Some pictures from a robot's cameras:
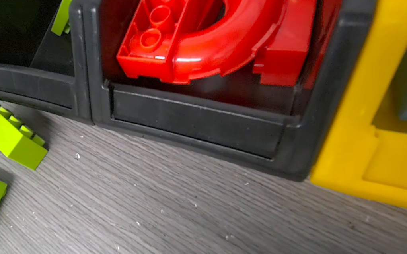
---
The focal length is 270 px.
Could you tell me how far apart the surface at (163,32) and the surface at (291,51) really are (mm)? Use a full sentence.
Measured in 3D, the distance from the surface at (163,32) to the surface at (291,51) is 69 mm.
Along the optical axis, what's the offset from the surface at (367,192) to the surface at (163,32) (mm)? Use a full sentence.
Depth-wise, the surface at (163,32) exceeds the surface at (367,192) by 28 mm.
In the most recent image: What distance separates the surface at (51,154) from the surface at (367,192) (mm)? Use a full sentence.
The surface at (51,154) and the surface at (367,192) sit about 192 mm from each other.
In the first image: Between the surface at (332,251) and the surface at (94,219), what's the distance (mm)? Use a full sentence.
Measured point to point, the surface at (332,251) and the surface at (94,219) are 135 mm apart.
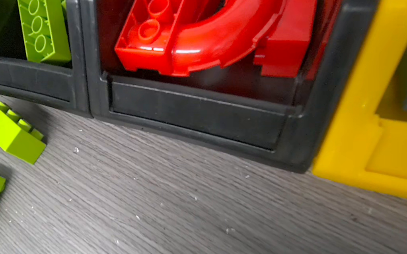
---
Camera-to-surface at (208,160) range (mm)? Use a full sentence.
From the lens, the surface at (208,160) is about 175 mm away.
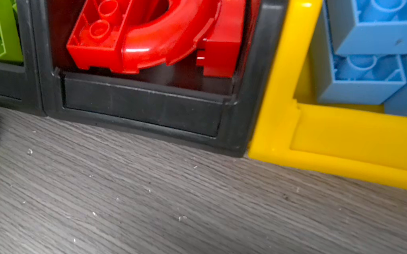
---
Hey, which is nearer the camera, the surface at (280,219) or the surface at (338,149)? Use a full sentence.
The surface at (280,219) and the surface at (338,149) differ in depth, and the closer of them is the surface at (338,149).
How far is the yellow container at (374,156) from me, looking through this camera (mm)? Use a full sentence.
The range from the camera to the yellow container at (374,156) is 140 mm.
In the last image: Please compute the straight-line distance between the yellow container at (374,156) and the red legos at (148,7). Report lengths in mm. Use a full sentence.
Going straight from the yellow container at (374,156) to the red legos at (148,7) covers 140 mm.
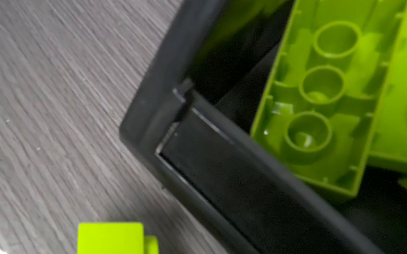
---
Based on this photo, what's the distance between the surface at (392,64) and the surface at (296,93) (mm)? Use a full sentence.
Measured in 3D, the distance from the surface at (392,64) to the surface at (296,93) is 26 mm.
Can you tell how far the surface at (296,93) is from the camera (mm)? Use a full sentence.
The surface at (296,93) lies at roughly 109 mm from the camera.
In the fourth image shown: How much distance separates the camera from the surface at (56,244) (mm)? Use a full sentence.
The surface at (56,244) sits 93 mm from the camera.
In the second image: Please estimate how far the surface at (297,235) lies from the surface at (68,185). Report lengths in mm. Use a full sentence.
A straight line from the surface at (297,235) to the surface at (68,185) would be 146 mm long.
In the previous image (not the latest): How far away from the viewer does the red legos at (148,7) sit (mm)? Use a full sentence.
The red legos at (148,7) sits 177 mm from the camera.
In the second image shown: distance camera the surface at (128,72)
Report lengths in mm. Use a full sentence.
The surface at (128,72) sits 166 mm from the camera.
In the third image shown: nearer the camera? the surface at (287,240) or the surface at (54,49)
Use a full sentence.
Between the surface at (287,240) and the surface at (54,49), the one closer to the camera is the surface at (54,49).
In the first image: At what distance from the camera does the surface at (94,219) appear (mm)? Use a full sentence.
Relative to the camera, the surface at (94,219) sits at a depth of 167 mm.
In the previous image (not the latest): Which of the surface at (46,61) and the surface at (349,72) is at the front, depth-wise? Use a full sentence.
Between the surface at (46,61) and the surface at (349,72), the lens is nearest to the surface at (46,61).
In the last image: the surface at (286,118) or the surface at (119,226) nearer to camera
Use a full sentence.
Weighing the surface at (286,118) against the surface at (119,226) for camera distance, the nearer is the surface at (119,226).
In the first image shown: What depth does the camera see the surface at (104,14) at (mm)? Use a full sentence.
The image puts the surface at (104,14) at a depth of 138 mm.
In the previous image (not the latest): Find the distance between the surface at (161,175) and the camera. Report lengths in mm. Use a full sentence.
The camera's distance to the surface at (161,175) comes out to 169 mm.
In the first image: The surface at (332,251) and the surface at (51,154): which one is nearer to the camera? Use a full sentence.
Of the two, the surface at (332,251) and the surface at (51,154), the one nearest the camera is the surface at (332,251).
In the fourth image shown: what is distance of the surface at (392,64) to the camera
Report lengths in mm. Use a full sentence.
In camera coordinates, the surface at (392,64) has a depth of 107 mm.
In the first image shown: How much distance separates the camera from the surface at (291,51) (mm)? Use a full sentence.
Relative to the camera, the surface at (291,51) sits at a depth of 164 mm.
